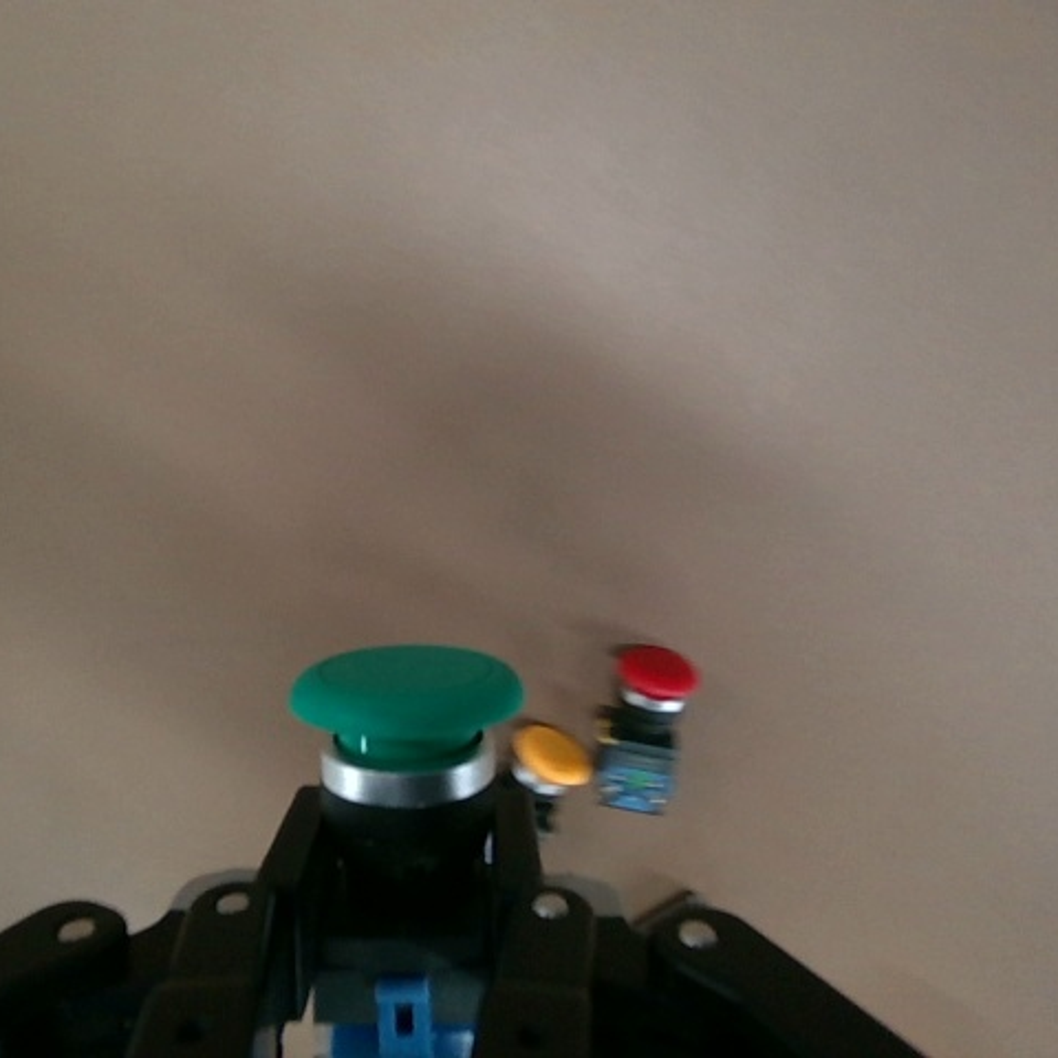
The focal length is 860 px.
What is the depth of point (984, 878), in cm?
44.8
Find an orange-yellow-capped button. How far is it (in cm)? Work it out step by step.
Pixel: (545, 750)
Edges: (514, 736), (592, 775)
Apparent span = √((592 − 514)² + (775 − 736)²) = 87 px
Real span ≈ 4.4 cm
Depth = focal length × real span / apparent span = 860 × 4.4 / 87 = 43.5 cm
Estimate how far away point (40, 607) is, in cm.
46.1
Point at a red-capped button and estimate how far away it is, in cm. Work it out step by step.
Pixel: (657, 673)
Edges: (618, 673), (695, 673)
Apparent span = 695 − 618 = 77 px
Real span ≈ 3.9 cm
Depth = focal length × real span / apparent span = 860 × 3.9 / 77 = 43.6 cm
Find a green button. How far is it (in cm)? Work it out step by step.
Pixel: (404, 706)
Edges: (292, 707), (521, 707)
Apparent span = 521 − 292 = 229 px
Real span ≈ 4.0 cm
Depth = focal length × real span / apparent span = 860 × 4.0 / 229 = 15.0 cm
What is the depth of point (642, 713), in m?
0.41
